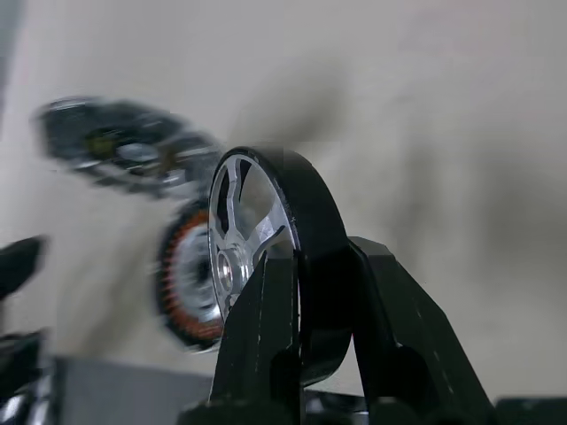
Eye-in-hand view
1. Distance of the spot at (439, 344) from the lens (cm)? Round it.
6
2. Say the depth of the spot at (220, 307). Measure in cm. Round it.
17
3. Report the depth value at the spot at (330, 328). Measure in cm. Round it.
8
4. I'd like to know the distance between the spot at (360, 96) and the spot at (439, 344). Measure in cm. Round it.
17
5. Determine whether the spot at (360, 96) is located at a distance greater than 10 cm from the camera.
yep
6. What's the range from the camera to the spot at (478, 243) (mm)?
155
